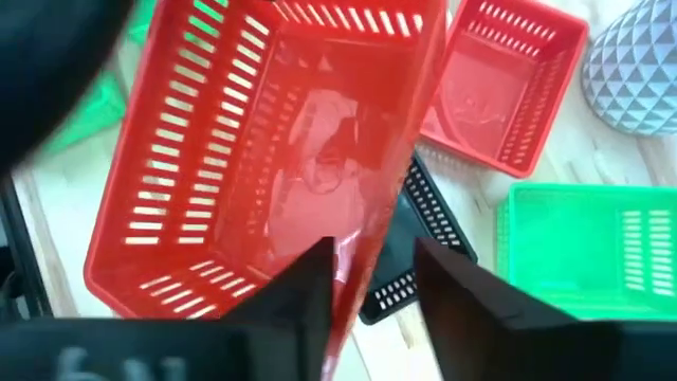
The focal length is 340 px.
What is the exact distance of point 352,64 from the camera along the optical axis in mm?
156

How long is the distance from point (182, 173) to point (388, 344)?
0.275 meters

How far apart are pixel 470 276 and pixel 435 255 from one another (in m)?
0.014

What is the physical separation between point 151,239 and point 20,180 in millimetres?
321

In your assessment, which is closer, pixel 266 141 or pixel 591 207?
pixel 266 141

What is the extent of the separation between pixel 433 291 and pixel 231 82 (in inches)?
5.10

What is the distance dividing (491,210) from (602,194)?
96 millimetres

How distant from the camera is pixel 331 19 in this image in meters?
0.147

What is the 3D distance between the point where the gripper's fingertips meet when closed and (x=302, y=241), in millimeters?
64

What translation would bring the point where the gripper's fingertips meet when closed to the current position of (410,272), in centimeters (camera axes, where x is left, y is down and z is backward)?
(-5.7, 6.1, -23.1)

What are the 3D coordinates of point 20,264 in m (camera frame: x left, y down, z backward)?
(0.326, 0.072, -0.342)

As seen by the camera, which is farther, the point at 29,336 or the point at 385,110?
the point at 385,110

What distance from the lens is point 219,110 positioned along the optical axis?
0.159 meters

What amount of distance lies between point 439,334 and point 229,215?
0.420 ft

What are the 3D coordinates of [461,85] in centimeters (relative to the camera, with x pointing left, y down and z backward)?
(-12.5, -11.4, -35.8)

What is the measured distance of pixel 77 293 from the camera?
13.41 inches

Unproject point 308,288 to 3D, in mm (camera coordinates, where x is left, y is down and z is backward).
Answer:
(7, 20, -70)

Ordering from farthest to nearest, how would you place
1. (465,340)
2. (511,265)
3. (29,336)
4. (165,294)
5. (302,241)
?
(511,265) > (302,241) > (165,294) > (465,340) > (29,336)

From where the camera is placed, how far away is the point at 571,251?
1.139 feet

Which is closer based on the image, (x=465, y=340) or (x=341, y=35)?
(x=465, y=340)

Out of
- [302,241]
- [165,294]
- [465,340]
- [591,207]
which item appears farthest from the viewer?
[591,207]

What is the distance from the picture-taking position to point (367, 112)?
15.6 centimetres

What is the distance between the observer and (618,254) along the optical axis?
0.343 metres

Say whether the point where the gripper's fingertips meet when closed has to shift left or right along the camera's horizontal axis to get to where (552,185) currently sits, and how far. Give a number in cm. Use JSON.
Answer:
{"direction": "right", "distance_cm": 17.7}

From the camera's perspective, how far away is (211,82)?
0.150m

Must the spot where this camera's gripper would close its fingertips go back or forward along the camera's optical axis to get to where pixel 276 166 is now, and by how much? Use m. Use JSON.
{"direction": "forward", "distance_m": 0.062}

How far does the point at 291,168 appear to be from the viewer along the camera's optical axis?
16.9 centimetres
